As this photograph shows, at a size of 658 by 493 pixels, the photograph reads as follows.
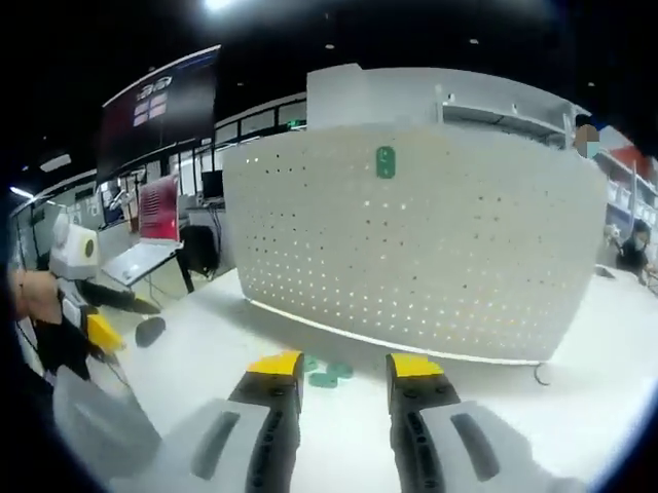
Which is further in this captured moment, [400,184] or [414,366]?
[400,184]

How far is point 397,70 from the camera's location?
2019 millimetres

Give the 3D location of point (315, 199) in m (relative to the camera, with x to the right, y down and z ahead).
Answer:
(-0.042, -0.082, 0.330)

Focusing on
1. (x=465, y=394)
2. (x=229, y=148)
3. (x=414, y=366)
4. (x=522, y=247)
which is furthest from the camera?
(x=229, y=148)

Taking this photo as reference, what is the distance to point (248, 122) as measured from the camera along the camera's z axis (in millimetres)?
3779

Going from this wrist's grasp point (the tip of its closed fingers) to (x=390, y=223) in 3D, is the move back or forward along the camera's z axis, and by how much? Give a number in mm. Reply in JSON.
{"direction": "forward", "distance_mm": 169}

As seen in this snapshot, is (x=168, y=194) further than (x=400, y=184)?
Yes

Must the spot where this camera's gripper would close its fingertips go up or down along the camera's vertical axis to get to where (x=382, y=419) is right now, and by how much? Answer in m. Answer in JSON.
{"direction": "down", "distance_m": 0.179}

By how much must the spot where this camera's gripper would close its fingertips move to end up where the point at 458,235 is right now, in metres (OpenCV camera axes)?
(0.144, -0.078, 0.135)

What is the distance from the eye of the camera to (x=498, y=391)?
23.5cm

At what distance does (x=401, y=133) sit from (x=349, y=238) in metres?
0.17

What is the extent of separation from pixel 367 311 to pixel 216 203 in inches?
112.59

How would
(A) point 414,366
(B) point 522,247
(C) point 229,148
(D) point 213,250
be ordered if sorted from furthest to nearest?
(D) point 213,250
(C) point 229,148
(B) point 522,247
(A) point 414,366

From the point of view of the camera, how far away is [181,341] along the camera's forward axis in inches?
13.72

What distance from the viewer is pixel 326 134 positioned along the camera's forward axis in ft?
0.93

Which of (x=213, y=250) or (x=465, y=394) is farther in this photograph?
(x=213, y=250)

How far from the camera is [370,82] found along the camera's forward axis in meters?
2.19

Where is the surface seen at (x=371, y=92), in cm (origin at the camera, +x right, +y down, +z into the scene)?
(38.0, -206.4, 224.1)

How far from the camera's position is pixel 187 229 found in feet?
7.21

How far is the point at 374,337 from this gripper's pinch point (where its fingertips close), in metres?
0.28

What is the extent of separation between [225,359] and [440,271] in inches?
15.70

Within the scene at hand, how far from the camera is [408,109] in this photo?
7.220ft

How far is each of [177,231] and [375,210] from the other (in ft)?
2.08

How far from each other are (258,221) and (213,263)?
250.1 cm

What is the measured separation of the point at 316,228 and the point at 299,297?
0.506ft

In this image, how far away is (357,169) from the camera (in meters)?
0.29

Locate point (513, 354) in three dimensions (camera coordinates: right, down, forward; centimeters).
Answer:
(31.7, 19.0, 27.5)
